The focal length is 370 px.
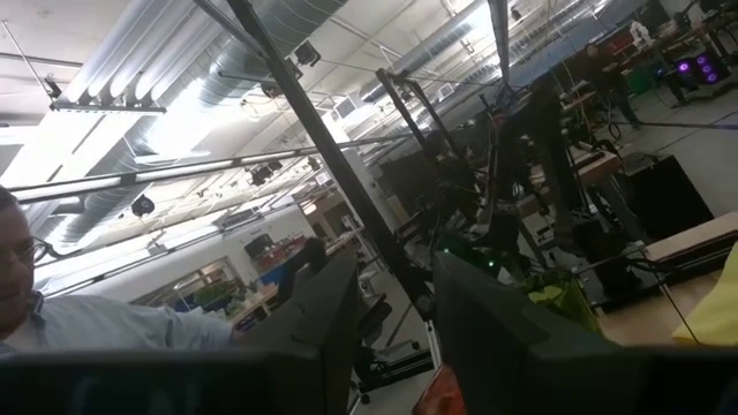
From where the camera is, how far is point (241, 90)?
119.53 inches

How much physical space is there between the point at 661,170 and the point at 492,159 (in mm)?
1808

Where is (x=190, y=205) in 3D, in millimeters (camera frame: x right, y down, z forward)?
(-2273, -3, 4750)

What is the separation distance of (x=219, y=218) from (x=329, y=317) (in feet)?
16.848

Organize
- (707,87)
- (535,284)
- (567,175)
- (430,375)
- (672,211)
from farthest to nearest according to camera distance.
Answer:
(707,87), (672,211), (430,375), (567,175), (535,284)

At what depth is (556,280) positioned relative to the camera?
1.558 ft

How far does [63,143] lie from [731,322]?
321.2cm

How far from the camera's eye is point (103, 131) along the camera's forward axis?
2.526 metres

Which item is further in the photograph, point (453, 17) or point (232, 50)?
point (453, 17)

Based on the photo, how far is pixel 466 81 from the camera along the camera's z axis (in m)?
4.576

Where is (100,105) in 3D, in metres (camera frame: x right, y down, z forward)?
(-1.666, -0.624, 2.297)

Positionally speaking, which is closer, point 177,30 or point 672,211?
point 672,211

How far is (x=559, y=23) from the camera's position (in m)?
4.161

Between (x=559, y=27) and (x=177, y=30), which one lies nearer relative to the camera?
(x=177, y=30)

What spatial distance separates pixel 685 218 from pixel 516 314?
238.9cm

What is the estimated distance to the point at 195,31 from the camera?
2299 millimetres

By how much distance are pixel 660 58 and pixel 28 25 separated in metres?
5.361

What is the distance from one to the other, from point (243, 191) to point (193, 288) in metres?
1.357

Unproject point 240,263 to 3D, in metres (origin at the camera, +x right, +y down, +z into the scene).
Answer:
(-1.637, 0.731, 4.751)

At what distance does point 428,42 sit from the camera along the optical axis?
4.566 m

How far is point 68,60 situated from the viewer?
233.3 cm

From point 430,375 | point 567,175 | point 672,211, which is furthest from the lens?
point 672,211

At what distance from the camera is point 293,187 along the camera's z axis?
509.9 centimetres
